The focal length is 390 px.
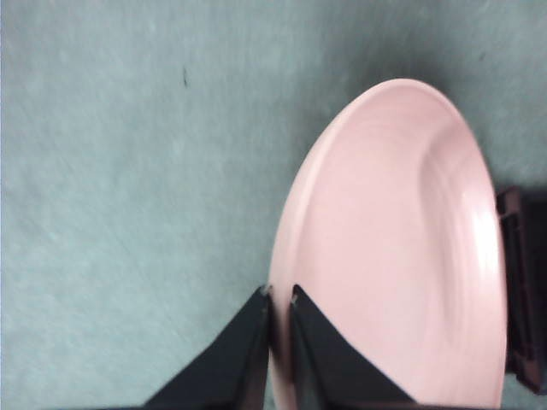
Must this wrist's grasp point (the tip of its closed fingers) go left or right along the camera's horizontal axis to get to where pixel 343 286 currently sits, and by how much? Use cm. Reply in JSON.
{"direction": "right", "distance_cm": 2.8}

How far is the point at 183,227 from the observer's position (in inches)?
12.42

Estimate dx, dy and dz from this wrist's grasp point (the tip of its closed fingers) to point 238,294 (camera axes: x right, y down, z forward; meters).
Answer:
(-0.033, 0.039, 0.178)

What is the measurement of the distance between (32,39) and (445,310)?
16.49 inches

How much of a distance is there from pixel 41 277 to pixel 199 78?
0.215 metres

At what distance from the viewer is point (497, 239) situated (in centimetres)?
25.0

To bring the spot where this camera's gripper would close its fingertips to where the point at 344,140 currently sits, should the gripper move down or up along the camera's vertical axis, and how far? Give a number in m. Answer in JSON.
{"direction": "up", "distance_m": 0.060}

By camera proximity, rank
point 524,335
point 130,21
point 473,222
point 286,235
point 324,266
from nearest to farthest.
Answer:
point 286,235, point 324,266, point 524,335, point 473,222, point 130,21

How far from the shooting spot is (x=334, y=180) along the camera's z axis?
0.585ft

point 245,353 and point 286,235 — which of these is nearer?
point 245,353

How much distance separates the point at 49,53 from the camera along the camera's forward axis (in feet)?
1.180

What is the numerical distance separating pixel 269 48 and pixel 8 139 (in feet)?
0.822

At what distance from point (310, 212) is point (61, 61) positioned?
315mm

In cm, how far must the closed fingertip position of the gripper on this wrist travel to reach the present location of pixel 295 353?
2.3

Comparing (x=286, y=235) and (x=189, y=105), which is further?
(x=189, y=105)

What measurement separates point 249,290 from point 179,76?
19.1 centimetres

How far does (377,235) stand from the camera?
0.199m

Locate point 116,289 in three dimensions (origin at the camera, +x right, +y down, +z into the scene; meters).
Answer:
(-0.133, 0.068, 0.317)

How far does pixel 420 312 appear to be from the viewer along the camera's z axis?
0.725ft

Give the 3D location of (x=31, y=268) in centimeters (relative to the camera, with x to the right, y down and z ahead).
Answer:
(-21.1, 5.4, 33.1)

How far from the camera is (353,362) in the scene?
3.12 inches

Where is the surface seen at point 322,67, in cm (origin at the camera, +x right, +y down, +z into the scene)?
(3.5, -11.2, 31.6)

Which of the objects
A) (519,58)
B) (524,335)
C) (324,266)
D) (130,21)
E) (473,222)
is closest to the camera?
(324,266)

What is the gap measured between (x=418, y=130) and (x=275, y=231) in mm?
134

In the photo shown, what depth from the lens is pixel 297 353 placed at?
9.9 cm

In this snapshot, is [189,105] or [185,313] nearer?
[185,313]

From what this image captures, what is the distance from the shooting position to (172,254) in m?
0.314
